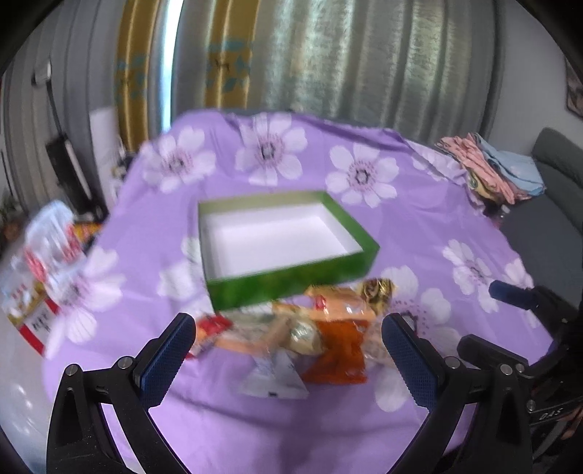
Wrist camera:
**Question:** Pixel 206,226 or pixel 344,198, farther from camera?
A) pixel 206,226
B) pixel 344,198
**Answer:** B

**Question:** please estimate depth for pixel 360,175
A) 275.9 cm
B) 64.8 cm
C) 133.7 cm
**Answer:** B

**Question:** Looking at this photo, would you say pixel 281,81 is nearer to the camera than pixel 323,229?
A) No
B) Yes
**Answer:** A

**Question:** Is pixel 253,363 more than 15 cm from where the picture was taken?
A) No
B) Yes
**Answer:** B

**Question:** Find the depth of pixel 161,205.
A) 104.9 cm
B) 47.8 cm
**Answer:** B

